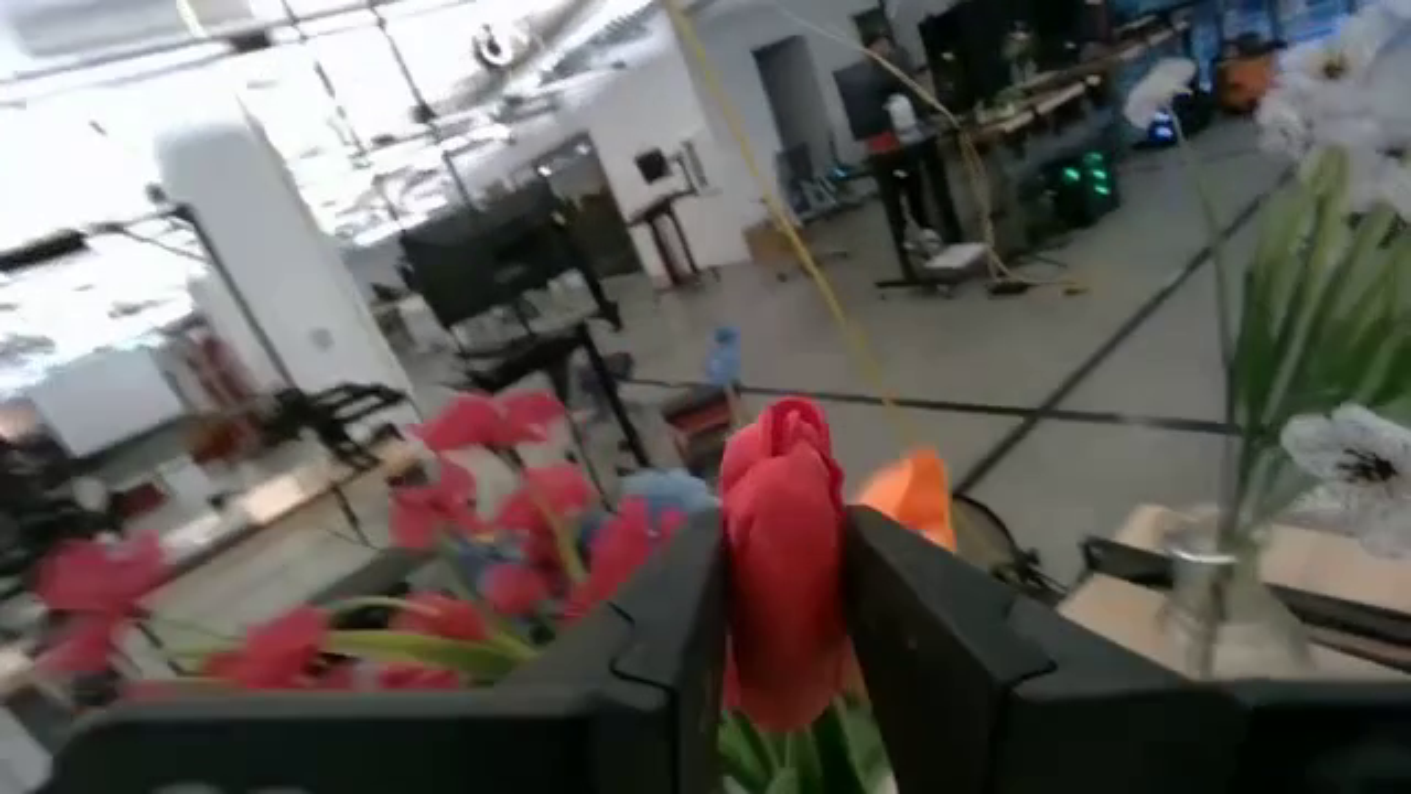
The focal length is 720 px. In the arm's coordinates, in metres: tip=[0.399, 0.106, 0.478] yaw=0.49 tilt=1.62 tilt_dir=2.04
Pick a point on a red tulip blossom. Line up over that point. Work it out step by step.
Red tulip blossom: at (783, 554)
Spot straight below the gripper: (777, 528)
Error right in the picture ≈ 0.000 m
Error up in the picture ≈ -0.016 m
Picture right, in the arm's axes = (cos(yaw), sin(yaw)) = (cos(0.49), sin(0.49)) = (0.882, 0.471)
Picture up, in the arm's axes = (-sin(yaw), cos(yaw)) = (-0.471, 0.882)
Move = error right * picture right + error up * picture up = 0.000 * (0.882, 0.471) + (-0.016) * (-0.471, 0.882) = (0.008, -0.014) m
Goal = tip + move = (0.399, 0.106) + (0.008, -0.014) = (0.407, 0.092) m
Distance to move = sqrt(0.008^2 + (-0.014)^2) = 0.016 m
Lined up to begin with (within 0.02 m)? 0.016 < 0.02, so yes
